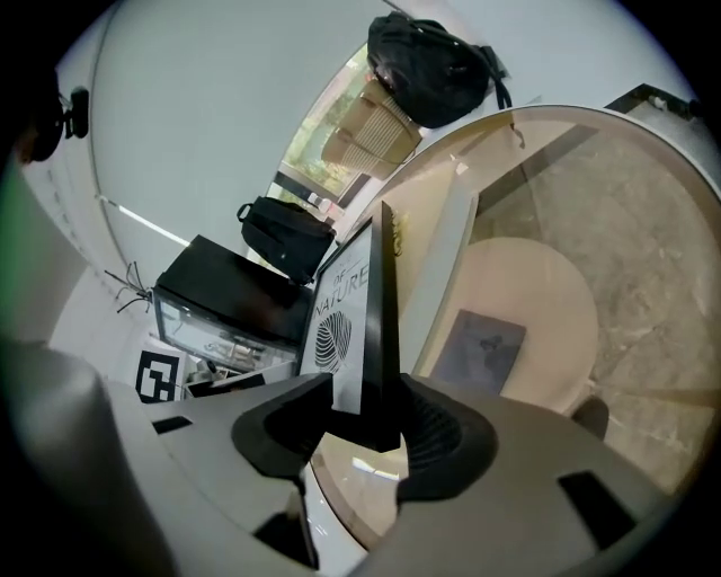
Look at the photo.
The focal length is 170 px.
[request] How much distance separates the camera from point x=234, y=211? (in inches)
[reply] 33 inches
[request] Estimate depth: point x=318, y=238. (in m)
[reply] 0.81 metres
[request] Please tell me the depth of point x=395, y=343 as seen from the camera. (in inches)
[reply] 4 inches
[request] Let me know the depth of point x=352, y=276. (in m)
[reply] 0.15 metres
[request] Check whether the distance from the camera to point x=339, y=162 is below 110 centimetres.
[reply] yes
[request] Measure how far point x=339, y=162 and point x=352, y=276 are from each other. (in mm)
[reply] 661 millimetres
